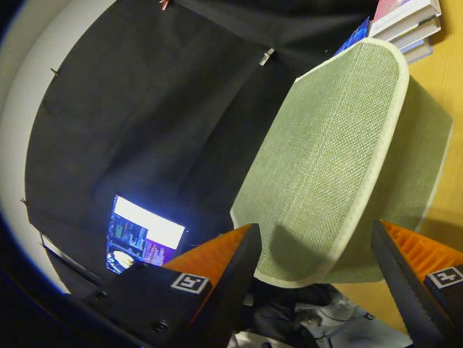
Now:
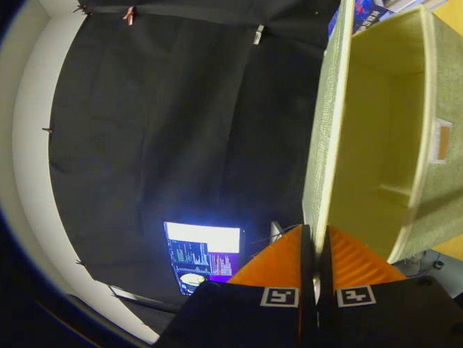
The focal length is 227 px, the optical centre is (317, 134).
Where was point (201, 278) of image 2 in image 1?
[131, 259]
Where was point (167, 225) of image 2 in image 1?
[118, 199]
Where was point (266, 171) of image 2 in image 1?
[226, 183]
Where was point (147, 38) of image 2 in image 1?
[171, 27]
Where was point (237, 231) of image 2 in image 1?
[181, 228]
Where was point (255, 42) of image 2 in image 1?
[260, 63]
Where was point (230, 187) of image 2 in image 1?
[188, 187]
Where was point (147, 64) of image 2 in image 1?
[161, 51]
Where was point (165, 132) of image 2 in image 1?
[150, 117]
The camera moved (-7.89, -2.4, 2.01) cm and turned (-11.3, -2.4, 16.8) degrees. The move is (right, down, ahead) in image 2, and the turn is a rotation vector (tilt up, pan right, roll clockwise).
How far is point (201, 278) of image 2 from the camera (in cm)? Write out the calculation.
Match in image 1: (131, 259)
Lens distortion: too large to triangulate
Estimated depth: about 72.5 cm
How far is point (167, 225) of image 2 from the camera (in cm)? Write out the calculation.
Match in image 1: (118, 199)
Lens distortion: too large to triangulate
Estimated depth: about 70.9 cm
